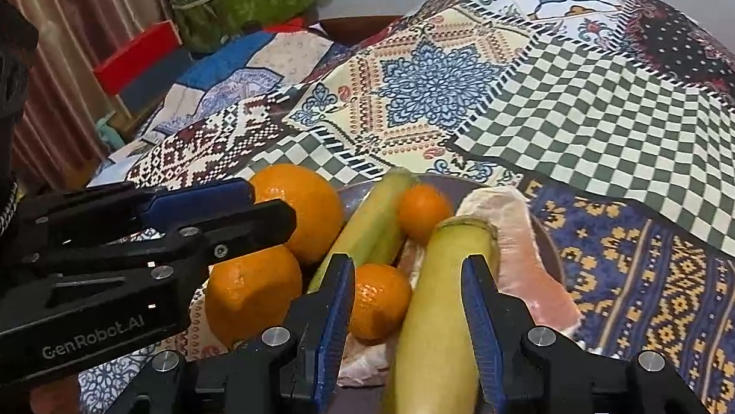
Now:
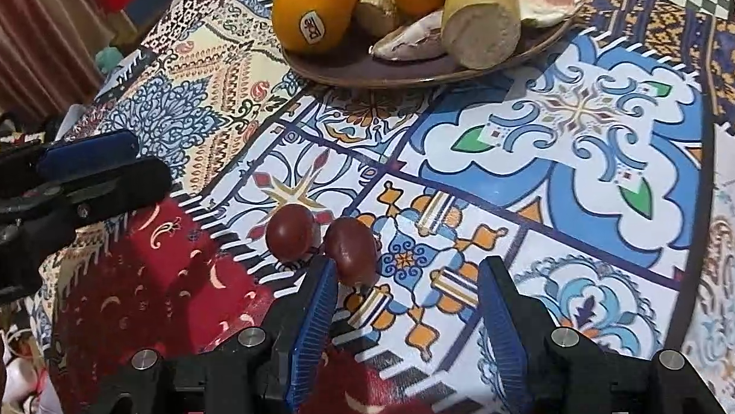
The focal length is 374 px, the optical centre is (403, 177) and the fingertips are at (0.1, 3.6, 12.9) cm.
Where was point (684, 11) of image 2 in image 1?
[704, 270]
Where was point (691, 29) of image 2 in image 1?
[705, 312]
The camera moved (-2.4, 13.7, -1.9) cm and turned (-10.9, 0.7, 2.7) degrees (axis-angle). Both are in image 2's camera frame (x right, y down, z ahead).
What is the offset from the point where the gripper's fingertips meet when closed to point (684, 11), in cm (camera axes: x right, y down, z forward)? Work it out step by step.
In image 1: (704, 270)
Lens distortion: too large to triangulate
Estimated depth: about 18.5 cm
Right of the camera: about 19.5 cm
Down from the camera: about -11.5 cm
From the fingertips = (right, down, depth) - fingertips = (19.5, -11.5, 18.5) - (0.1, 3.6, 12.9) = (19.4, -15.1, 5.6) cm
Would the fingertips close on that exact spot? no
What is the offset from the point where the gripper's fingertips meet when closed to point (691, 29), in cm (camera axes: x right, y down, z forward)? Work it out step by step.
In image 1: (705, 312)
Lens distortion: too large to triangulate
Estimated depth: about 18.0 cm
Right of the camera: about 19.3 cm
Down from the camera: about -9.9 cm
From the fingertips = (right, down, depth) - fingertips = (19.3, -9.9, 18.0) - (0.1, 3.6, 12.9) = (19.2, -13.5, 5.1) cm
Would the fingertips close on that exact spot? no
